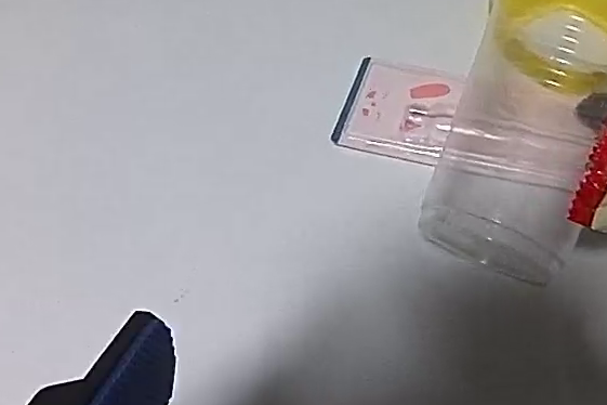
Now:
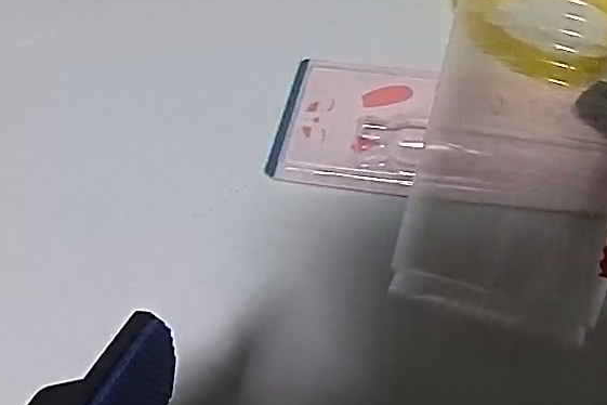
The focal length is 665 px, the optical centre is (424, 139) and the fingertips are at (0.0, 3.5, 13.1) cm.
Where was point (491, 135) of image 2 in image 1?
[506, 126]
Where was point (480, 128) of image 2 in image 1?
[498, 120]
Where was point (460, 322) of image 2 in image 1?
[469, 262]
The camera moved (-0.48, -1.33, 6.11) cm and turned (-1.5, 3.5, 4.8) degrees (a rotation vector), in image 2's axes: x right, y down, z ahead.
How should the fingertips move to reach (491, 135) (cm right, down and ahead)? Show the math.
In image 1: (506, 126)
Lens distortion: small
Corrected for the turn = (506, 126) rotated by (1.5, -3.5, -4.8) degrees = (463, 104)
Disparity in y = 104 - 135 = -31 px
Pixels from centre = 104 - 139 = -35 px
Depth = (focal length · move down - pixels from centre · move ahead) / disparity = (665 · (-1.33) - (-35) · 6.11) / (-31) = (-884.45 - (-213.85)) / (-31) = -670.6 / (-31) = 21.6 cm
Right of the camera = (x - centre x) · depth / focal length = (491 - 424) · 21.6 / 665 = 2.2 cm
Down from the camera = (y - centre y) · depth / focal length = (135 - 139) · 21.6 / 665 = -0.1 cm
From the fingertips = (right, down, depth) - fingertips = (2.2, -0.1, 21.6) - (0.0, 3.5, 13.1) = (2.2, -3.6, 8.5) cm
Between the fingers? no
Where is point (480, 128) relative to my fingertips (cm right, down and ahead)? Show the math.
In image 1: (498, 120)
Lens distortion: small
Corrected for the turn = (498, 120) rotated by (1.5, -3.5, -4.8) degrees = (455, 98)
Disparity in y = 98 - 128 = -30 px
Pixels from centre = 98 - 139 = -41 px
Depth = (focal length · move down - pixels from centre · move ahead) / disparity = (665 · (-1.33) - (-41) · 6.11) / (-30) = (-884.45 - (-250.51)) / (-30) = -633.94 / (-30) = 21.1 cm
Right of the camera = (x - centre x) · depth / focal length = (480 - 424) · 21.1 / 665 = 1.8 cm
Down from the camera = (y - centre y) · depth / focal length = (128 - 139) · 21.1 / 665 = -0.3 cm
From the fingertips = (right, down, depth) - fingertips = (1.8, -0.3, 21.1) - (0.0, 3.5, 13.1) = (1.8, -3.8, 8.0) cm
Between the fingers? no
